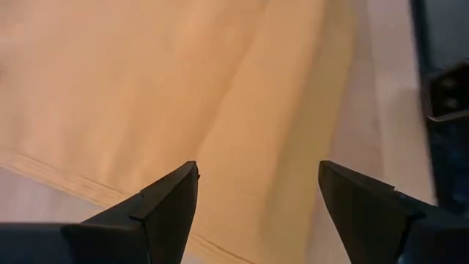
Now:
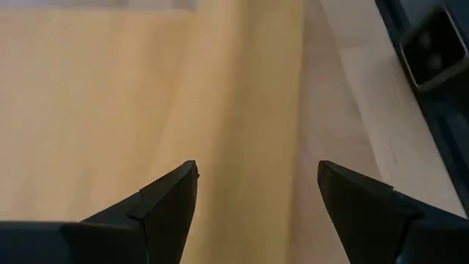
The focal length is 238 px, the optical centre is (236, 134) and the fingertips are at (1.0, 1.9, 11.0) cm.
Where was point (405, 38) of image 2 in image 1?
[432, 76]
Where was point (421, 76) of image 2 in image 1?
[437, 111]
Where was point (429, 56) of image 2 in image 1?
[447, 96]
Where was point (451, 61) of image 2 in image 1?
[466, 105]
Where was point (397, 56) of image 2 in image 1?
[420, 90]
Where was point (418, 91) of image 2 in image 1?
[432, 120]
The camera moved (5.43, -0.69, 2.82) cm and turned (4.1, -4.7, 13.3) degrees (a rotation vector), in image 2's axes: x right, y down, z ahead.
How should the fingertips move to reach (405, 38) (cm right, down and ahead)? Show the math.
Same point in image 1: (432, 76)
Lens distortion: small
Without the rotation = (432, 76) rotated by (-4.1, 4.7, -13.3) degrees = (444, 42)
Parallax in x = 444 - 405 = 39 px
Pixels from centre = 444 - 236 = 208 px
Depth = (focal length × move right - pixels from centre × move ahead) / parallax = (238 × 5.43 - 208 × 2.82) / 39 = (1292.34 - 586.56) / 39 = 705.78 / 39 = 18.1 cm
Right of the camera ≈ 13.1 cm
Down from the camera ≈ -7.4 cm
From the fingertips = (right, down, depth) - fingertips = (13.1, -7.4, 18.1) - (1.0, 1.9, 11.0) = (12.1, -9.3, 7.1) cm
Between the fingers? no
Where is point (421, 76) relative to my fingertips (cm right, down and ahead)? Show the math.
Same point in image 1: (437, 111)
Lens distortion: small
Without the rotation = (437, 111) rotated by (-4.1, 4.7, -13.3) degrees = (460, 76)
Parallax in x = 460 - 421 = 39 px
Pixels from centre = 460 - 236 = 224 px
Depth = (focal length × move right - pixels from centre × move ahead) / parallax = (238 × 5.43 - 224 × 2.82) / 39 = (1292.34 - 631.68) / 39 = 660.66 / 39 = 16.9 cm
Right of the camera ≈ 13.3 cm
Down from the camera ≈ -4.2 cm
From the fingertips = (right, down, depth) - fingertips = (13.3, -4.2, 16.9) - (1.0, 1.9, 11.0) = (12.3, -6.1, 5.9) cm
Between the fingers? no
